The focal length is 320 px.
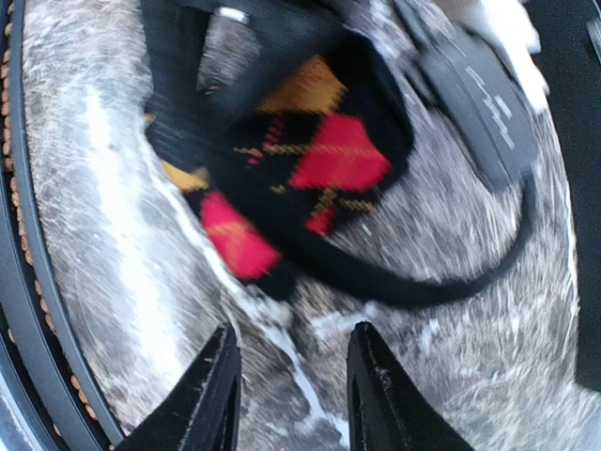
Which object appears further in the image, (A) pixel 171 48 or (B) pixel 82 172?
(B) pixel 82 172

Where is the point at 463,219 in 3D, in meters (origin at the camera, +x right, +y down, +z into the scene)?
(0.098, -0.004, 0.165)

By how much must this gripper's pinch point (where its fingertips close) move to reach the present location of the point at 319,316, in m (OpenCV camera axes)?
(0.012, 0.012, 0.067)

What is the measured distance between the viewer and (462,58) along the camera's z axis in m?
0.070

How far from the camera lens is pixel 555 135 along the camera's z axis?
0.189m

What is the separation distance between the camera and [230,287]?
13.9 cm

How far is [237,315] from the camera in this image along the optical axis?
0.458ft

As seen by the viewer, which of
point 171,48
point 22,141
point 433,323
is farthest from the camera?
point 433,323

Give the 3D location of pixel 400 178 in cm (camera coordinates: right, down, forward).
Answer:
(5.5, -2.4, 15.6)

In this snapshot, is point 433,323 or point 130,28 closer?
point 130,28

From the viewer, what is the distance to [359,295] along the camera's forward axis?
0.152m

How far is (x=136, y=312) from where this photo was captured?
5.12 inches

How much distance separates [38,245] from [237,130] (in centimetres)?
10.9

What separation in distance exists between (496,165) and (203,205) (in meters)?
0.108

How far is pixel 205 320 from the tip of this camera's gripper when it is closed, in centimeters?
7.0

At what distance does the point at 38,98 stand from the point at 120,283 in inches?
4.09

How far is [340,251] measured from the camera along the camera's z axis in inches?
5.85

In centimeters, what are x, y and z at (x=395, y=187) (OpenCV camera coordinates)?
(5.3, -2.0, 15.6)

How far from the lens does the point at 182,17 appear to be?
8.7 cm

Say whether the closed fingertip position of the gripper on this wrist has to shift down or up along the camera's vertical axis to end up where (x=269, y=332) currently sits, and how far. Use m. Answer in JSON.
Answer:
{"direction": "down", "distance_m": 0.019}

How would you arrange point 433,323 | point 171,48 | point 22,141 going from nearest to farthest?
point 171,48, point 22,141, point 433,323

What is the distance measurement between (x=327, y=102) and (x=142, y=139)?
3.32 inches

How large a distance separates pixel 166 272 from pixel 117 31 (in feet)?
0.408

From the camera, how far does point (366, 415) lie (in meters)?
0.063

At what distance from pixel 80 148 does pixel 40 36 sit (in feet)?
0.258

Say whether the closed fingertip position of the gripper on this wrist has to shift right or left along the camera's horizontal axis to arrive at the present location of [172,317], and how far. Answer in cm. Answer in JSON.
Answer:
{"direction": "left", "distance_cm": 5.4}
